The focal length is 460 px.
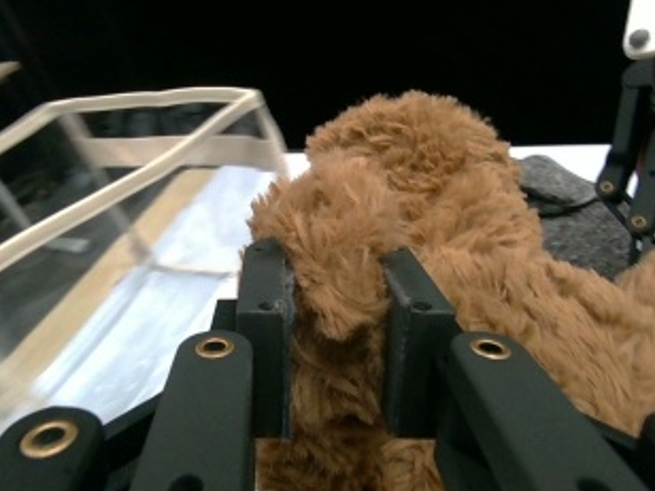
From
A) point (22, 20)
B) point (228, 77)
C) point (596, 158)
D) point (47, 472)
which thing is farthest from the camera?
point (22, 20)

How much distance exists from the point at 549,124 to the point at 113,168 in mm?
1055

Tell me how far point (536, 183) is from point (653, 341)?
35.9cm

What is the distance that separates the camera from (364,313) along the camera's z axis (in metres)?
0.09

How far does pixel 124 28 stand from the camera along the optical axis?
5.237ft

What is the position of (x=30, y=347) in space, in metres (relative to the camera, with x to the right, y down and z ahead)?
(-0.305, 0.105, 0.445)

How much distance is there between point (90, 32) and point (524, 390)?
2014mm

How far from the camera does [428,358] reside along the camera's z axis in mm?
81

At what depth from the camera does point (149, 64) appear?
164.6 centimetres

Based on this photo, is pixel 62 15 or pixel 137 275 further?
pixel 62 15

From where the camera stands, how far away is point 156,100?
0.37 m

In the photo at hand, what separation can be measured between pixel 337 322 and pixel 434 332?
0.063 ft

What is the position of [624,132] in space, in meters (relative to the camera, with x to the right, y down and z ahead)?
(0.143, -0.055, 0.237)

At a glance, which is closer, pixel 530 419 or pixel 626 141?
pixel 530 419

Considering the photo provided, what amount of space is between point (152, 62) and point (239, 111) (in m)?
1.56

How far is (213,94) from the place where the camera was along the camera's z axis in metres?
0.35

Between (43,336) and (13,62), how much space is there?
1866 millimetres

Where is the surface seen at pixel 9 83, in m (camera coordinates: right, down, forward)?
(-1.320, -0.673, 1.782)

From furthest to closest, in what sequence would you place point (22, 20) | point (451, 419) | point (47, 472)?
point (22, 20), point (451, 419), point (47, 472)

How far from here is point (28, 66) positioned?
1833 mm

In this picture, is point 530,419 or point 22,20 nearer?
point 530,419

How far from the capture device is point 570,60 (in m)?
1.05

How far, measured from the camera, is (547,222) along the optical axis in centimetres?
42.2
